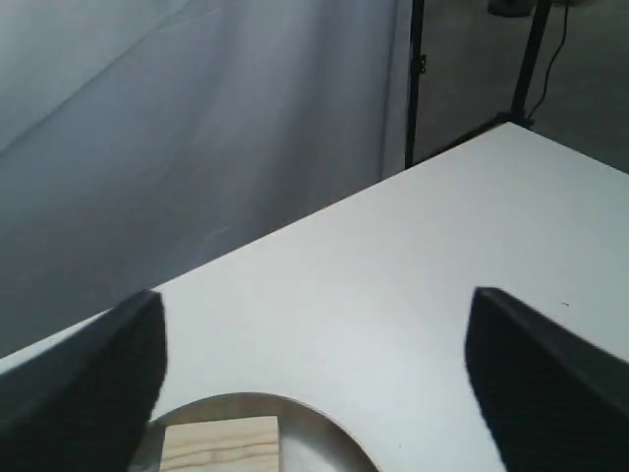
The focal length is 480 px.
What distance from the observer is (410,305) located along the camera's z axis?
1.775 ft

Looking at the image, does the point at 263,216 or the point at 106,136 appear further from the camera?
the point at 263,216

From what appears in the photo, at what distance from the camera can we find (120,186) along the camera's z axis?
100.6cm

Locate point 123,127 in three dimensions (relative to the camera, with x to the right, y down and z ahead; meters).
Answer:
(-0.369, -0.169, 0.949)

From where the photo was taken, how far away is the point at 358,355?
49.2 centimetres

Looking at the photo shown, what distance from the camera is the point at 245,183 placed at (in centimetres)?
118.8

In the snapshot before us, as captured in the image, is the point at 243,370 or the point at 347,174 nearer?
the point at 243,370

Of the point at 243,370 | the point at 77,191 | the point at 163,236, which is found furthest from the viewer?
the point at 163,236

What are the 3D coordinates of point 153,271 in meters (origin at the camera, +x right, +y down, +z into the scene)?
(-0.381, 0.139, 1.163)

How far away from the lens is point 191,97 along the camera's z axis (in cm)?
100.8

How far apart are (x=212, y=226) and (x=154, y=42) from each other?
458 mm

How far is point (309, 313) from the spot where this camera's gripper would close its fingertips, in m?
0.426

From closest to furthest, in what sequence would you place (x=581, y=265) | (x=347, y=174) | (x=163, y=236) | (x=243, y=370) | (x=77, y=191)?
(x=243, y=370) → (x=581, y=265) → (x=77, y=191) → (x=163, y=236) → (x=347, y=174)

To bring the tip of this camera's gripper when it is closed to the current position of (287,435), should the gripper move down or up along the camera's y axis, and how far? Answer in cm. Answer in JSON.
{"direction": "down", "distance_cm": 16.1}

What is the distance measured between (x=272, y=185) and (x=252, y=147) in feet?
0.412

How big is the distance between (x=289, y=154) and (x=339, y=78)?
22.6 centimetres

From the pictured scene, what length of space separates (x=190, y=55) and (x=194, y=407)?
72.3cm

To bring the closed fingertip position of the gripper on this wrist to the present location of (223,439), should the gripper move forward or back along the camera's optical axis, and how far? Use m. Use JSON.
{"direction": "forward", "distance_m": 0.224}

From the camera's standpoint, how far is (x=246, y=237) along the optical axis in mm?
1268

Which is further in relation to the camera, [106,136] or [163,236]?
[163,236]

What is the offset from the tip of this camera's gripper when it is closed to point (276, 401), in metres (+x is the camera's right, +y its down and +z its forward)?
(-0.034, 0.137, 0.319)

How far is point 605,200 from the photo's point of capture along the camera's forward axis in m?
0.680

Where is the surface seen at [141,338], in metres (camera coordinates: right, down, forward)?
(-0.037, 0.027, 0.105)

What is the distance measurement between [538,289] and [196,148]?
0.766m

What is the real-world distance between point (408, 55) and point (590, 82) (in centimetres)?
102.4

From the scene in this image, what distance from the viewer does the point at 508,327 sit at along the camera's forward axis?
9.9 cm

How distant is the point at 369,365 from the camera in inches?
18.96
